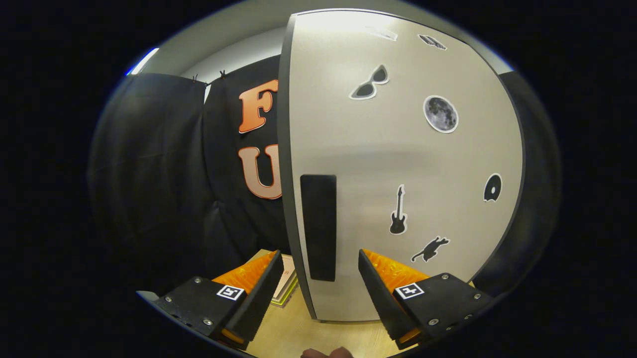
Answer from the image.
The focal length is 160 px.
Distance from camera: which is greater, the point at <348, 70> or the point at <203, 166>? The point at <203, 166>.
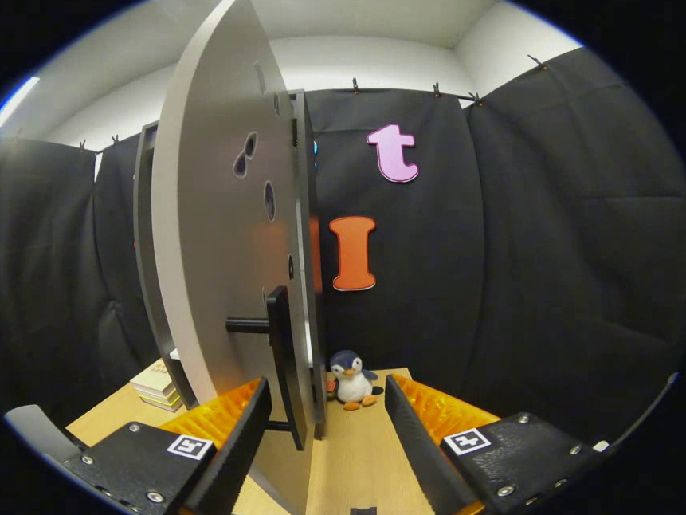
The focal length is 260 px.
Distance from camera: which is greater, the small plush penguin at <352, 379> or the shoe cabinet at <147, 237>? The small plush penguin.
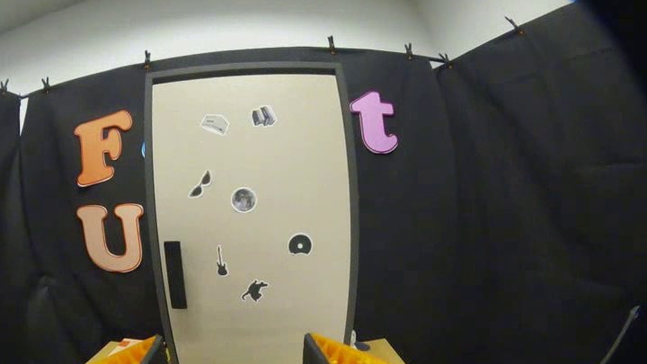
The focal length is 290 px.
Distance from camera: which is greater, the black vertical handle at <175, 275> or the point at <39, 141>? The point at <39, 141>.
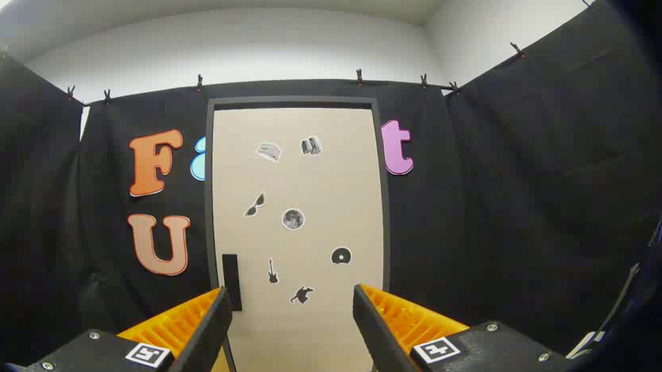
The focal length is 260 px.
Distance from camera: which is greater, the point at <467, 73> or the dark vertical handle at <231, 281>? The point at <467, 73>.
